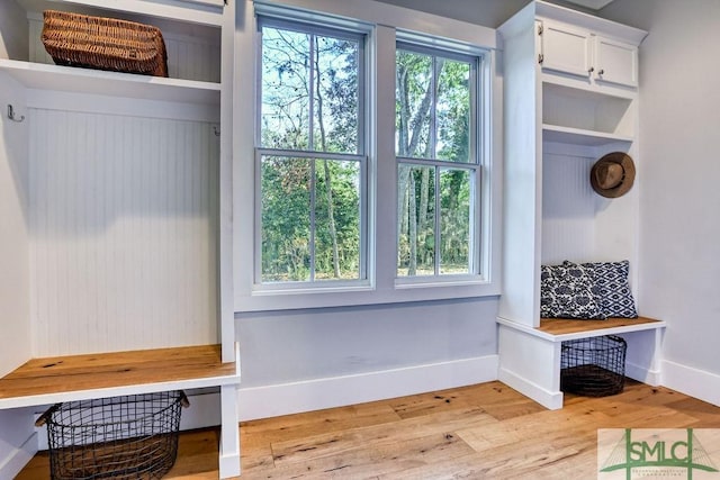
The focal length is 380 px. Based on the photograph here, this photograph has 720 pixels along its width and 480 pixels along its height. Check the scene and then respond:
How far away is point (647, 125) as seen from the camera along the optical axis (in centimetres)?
268

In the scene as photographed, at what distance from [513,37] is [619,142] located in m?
1.11

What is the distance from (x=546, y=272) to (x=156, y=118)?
2.62m

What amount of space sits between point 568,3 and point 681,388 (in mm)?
2858

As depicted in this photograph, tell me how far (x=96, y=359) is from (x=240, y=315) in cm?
68

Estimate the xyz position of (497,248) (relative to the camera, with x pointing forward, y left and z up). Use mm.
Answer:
(2652, -955, -62)

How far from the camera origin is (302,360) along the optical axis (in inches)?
88.1

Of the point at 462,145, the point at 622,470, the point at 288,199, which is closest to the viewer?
the point at 622,470

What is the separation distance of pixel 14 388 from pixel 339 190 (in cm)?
173

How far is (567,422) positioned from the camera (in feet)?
6.93

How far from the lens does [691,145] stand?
7.95 ft

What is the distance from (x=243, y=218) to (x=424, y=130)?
4.36 ft

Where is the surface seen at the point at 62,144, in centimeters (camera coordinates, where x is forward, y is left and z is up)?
(184, 143, 46)

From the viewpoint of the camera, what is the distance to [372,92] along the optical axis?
7.68 feet

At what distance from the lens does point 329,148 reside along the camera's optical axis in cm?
235

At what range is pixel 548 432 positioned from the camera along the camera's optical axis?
2008mm

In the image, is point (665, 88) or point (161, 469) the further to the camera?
point (665, 88)

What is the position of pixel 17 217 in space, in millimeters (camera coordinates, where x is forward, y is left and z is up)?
(1701, 1522, 100)

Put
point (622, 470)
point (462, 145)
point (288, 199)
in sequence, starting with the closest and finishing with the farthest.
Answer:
1. point (622, 470)
2. point (288, 199)
3. point (462, 145)

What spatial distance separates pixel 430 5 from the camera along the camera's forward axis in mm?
2486

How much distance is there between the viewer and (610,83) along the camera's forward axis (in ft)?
8.71

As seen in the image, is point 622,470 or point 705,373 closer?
point 622,470

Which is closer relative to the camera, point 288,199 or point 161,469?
point 161,469
